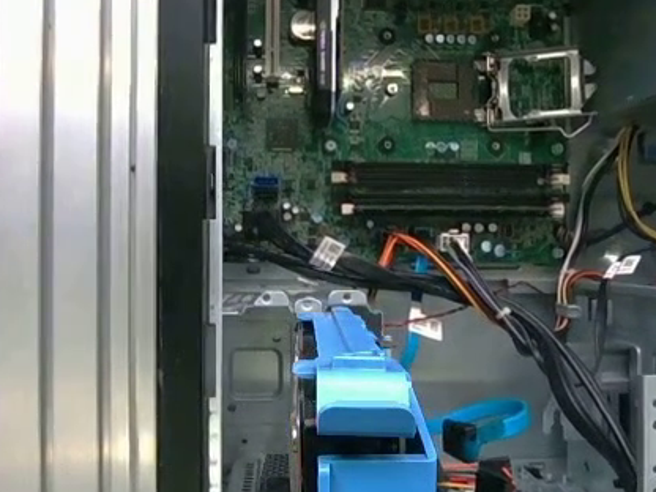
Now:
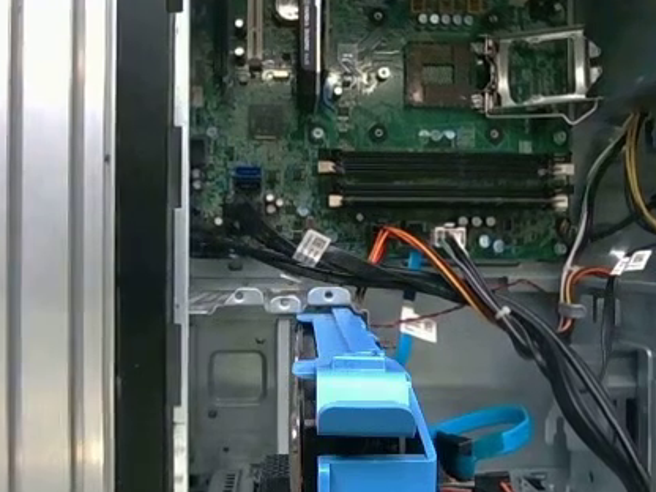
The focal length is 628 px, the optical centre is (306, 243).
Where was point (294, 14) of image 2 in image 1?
[308, 35]
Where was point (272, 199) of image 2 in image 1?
[288, 207]
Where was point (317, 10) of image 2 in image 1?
[333, 34]
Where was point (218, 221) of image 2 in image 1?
[238, 227]
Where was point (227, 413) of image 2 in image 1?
[246, 407]
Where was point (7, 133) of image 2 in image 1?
[38, 144]
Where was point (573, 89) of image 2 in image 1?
[569, 104]
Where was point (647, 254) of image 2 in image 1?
[637, 259]
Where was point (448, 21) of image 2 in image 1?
[453, 40]
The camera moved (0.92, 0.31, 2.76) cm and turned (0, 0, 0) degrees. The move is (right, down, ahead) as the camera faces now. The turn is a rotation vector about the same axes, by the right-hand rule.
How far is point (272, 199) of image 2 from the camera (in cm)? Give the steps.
In image 1: (288, 207)
Lens distortion: small
With the camera's turn undone = (288, 207) rotated by (0, 0, 0) degrees = (288, 207)
Shift in x = 288 − 272 = 16 px
Pixels from centre = 288 − 306 = -18 px
Depth = (focal length × move right − pixels from centre × move ahead) ÷ shift = (628 × 0.92 − (-18) × 2.76) ÷ 16 = (577.76 − (-49.68)) ÷ 16 = 627.44 ÷ 16 = 39.2 cm
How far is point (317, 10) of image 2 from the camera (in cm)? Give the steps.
In image 1: (333, 34)
Lens distortion: small
With the camera's turn undone = (333, 34) rotated by (0, 0, 0) degrees = (333, 34)
Shift in y = 34 − 10 = 24 px
Pixels from centre = 34 − 243 = -209 px
Depth = (focal length × move down − pixels from centre × move ahead) ÷ shift = (628 × 0.31 − (-209) × 2.76) ÷ 24 = (194.68 − (-576.84)) ÷ 24 = 771.52 ÷ 24 = 32.1 cm
